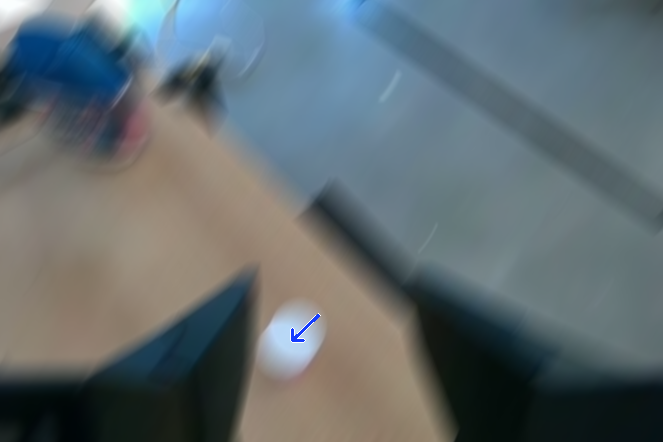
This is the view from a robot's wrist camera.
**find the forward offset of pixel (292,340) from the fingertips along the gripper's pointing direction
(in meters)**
0.058 m

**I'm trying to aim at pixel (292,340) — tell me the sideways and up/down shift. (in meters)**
0.014 m to the left, then 0.061 m down

